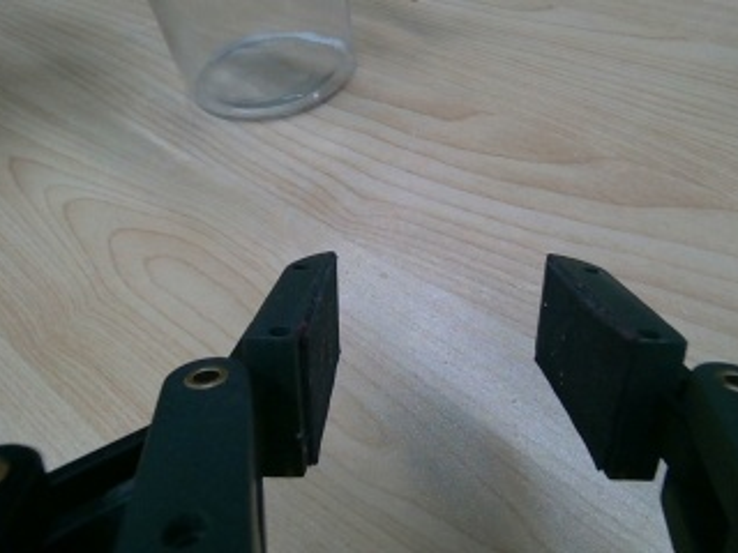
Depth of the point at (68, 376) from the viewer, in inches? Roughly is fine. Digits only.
6
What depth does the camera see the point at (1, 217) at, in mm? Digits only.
196
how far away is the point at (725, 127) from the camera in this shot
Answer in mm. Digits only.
182
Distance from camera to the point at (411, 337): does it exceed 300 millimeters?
No.
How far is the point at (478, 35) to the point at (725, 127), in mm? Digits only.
117
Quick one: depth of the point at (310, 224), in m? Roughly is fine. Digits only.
0.18
